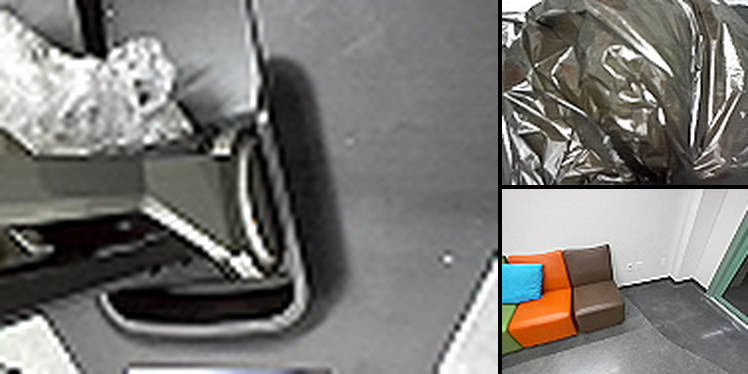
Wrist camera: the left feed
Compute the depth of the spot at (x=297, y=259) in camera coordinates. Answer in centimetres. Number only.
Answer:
39.0
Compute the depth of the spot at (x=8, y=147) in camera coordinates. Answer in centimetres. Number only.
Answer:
29.2
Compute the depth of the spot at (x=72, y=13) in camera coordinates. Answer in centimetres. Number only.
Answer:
50.7
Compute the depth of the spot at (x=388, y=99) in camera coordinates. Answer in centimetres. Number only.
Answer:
38.8
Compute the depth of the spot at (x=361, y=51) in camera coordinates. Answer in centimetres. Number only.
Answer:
39.3
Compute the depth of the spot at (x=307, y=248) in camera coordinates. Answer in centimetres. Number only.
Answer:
40.8
